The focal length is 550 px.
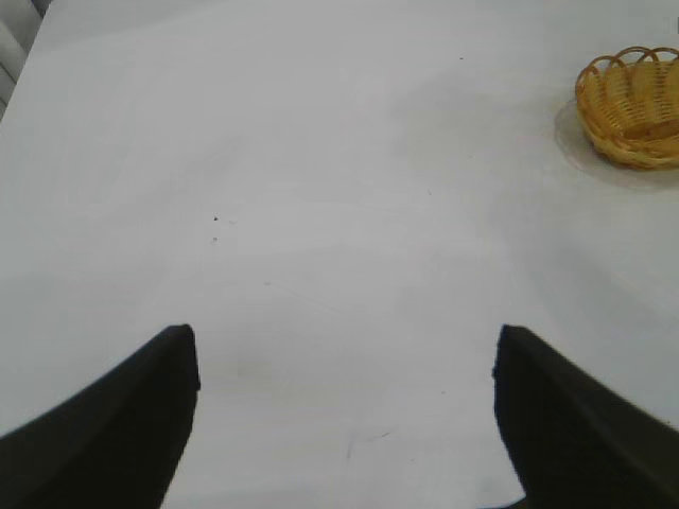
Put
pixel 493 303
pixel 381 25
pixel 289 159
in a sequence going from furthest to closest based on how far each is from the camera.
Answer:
pixel 381 25 → pixel 289 159 → pixel 493 303

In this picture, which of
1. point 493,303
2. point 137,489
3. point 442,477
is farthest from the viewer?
point 493,303

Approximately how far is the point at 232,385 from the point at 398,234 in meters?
0.159

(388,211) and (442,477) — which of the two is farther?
(388,211)

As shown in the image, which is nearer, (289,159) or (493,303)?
(493,303)

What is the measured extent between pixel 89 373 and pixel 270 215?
6.47 inches

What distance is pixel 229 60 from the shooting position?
21.13 inches

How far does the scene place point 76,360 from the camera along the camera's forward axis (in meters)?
0.359

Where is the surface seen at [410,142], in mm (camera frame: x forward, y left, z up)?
(466, -54, 83)

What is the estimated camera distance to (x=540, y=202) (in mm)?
424

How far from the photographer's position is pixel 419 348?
35.6cm

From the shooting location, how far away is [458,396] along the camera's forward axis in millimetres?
337

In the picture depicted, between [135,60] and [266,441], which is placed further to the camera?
[135,60]

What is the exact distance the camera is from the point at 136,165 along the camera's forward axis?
45.8 cm

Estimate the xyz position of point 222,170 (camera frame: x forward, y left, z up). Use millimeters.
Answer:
(453, 102, 58)

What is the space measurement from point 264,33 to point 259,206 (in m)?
0.226

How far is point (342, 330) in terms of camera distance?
36.6 centimetres

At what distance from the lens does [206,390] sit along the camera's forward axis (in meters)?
0.345

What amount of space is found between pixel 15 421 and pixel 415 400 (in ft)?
0.803

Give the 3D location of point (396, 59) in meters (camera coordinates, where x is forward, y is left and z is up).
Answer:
(0.531, -0.048, 0.175)

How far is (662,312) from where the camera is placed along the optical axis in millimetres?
363

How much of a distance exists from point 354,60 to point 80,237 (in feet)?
0.964
